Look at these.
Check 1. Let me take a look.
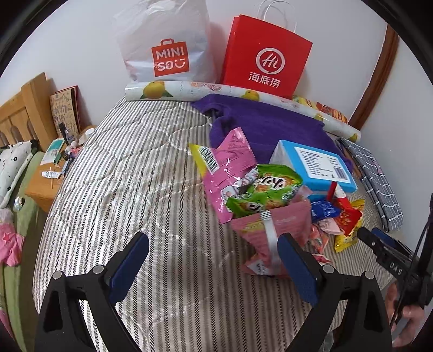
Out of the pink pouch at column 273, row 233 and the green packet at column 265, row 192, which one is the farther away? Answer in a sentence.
Checking the pink pouch at column 273, row 233 against the green packet at column 265, row 192, the farther from the camera turns out to be the green packet.

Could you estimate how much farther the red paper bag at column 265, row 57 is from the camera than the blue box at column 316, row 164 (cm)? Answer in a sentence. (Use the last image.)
Compared with the blue box at column 316, row 164, the red paper bag at column 265, row 57 is farther from the lens by 11 cm.

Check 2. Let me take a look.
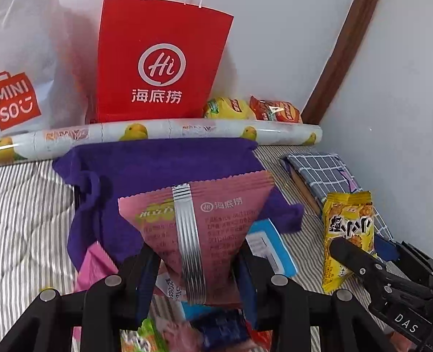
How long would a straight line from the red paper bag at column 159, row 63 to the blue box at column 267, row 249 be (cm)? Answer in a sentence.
From the red paper bag at column 159, row 63 to the blue box at column 267, row 249 it is 34 cm.

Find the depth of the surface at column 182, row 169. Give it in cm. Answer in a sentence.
The surface at column 182, row 169 has a depth from the camera of 40 cm.

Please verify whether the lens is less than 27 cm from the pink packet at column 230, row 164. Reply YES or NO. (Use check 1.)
YES.

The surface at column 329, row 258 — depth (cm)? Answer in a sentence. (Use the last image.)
The surface at column 329, row 258 has a depth from the camera of 17 cm.

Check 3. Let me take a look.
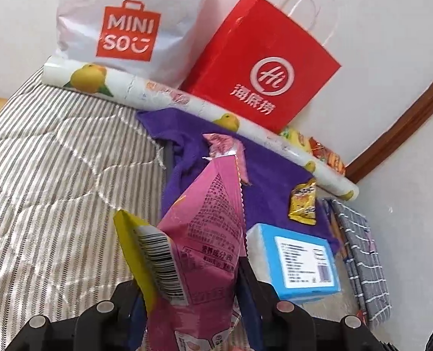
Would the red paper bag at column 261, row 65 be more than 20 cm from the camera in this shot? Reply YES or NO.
YES.

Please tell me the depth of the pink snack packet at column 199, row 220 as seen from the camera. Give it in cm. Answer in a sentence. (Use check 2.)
The pink snack packet at column 199, row 220 is at a depth of 9 cm.

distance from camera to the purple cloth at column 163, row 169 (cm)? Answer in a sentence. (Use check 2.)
Measured from the camera, the purple cloth at column 163, row 169 is 39 cm away.

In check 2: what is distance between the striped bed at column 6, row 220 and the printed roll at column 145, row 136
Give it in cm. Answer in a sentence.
The distance separating the striped bed at column 6, row 220 and the printed roll at column 145, row 136 is roughly 28 cm.

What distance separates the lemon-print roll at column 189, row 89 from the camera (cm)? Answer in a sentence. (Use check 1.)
The lemon-print roll at column 189, row 89 is at a depth of 36 cm.

